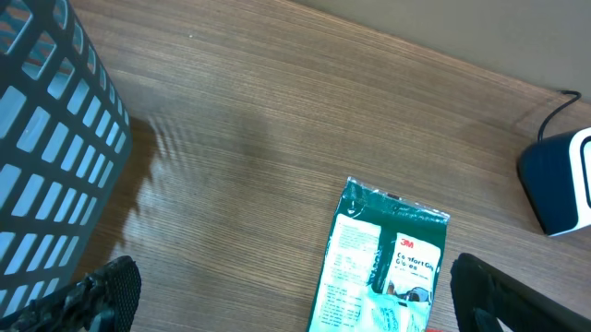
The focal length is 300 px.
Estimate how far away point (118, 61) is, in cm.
37.4
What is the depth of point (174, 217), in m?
0.33
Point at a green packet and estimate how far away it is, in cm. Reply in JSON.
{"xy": [374, 296], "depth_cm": 30.3}
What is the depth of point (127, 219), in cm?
32.2
